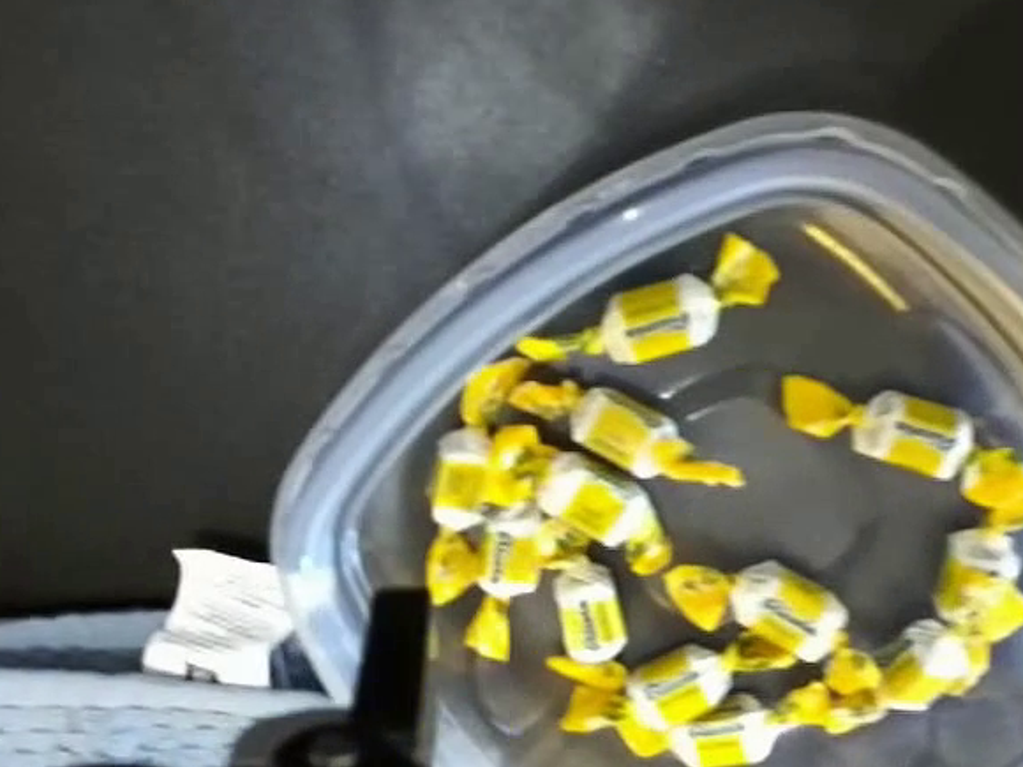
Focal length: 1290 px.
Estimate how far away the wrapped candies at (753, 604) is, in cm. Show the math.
Real size ≈ 4.1 cm
Opposite edges: (683, 566), (835, 649)
Size in the image = √((835 - 683)² + (649 - 566)²) = 173 px
Depth = focal length × real size / size in the image = 1290 × 4.1 / 173 = 30.6 cm
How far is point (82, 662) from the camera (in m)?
0.34
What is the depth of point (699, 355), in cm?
30.0
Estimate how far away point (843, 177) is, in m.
0.27
